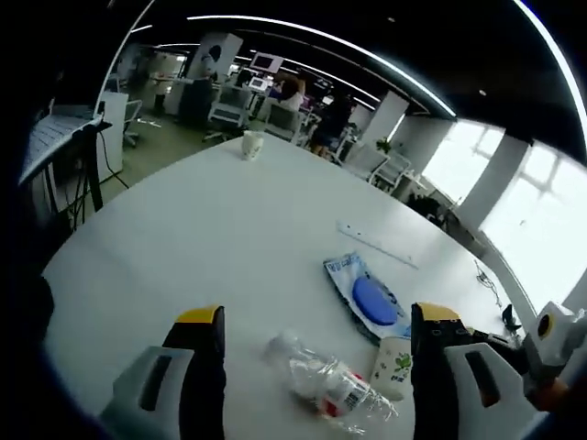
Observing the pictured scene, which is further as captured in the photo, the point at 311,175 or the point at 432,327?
the point at 311,175

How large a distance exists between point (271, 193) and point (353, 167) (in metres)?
1.783

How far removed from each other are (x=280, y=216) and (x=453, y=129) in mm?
4771

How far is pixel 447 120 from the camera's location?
3391 mm

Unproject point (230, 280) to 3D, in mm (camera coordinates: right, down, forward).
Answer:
(-110, 75, 240)

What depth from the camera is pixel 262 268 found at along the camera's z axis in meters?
0.284

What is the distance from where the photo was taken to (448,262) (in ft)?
2.307

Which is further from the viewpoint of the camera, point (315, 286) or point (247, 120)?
point (247, 120)

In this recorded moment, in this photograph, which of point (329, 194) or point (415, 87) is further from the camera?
point (415, 87)

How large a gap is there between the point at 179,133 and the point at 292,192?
9.303 ft

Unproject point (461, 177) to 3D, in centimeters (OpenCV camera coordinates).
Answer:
(272.1, -87.5, 266.6)

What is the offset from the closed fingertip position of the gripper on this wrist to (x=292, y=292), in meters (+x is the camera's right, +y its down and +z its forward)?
(-0.026, 0.048, 0.148)

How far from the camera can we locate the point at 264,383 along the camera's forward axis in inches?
6.04

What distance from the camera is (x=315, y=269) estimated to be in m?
0.332

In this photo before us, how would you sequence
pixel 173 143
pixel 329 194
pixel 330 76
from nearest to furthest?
pixel 329 194, pixel 173 143, pixel 330 76

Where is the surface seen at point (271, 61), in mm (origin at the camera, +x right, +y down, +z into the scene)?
(-651, -2609, 2216)

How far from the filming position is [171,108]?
2.337 m

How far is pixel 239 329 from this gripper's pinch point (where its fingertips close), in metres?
0.130

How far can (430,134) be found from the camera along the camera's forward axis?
3.921m

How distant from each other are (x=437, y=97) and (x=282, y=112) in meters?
3.519

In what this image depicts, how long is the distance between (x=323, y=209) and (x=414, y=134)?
5.718 meters

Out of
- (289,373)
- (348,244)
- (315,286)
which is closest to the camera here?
(289,373)

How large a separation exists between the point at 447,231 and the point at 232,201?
2.923 m

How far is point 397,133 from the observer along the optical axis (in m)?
5.406

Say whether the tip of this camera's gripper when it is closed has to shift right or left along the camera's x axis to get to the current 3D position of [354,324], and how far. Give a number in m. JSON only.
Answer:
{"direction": "right", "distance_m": 0.069}

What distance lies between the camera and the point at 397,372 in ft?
0.561

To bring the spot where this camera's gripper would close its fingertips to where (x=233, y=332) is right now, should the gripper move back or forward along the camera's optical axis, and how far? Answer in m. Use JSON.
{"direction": "forward", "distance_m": 0.062}
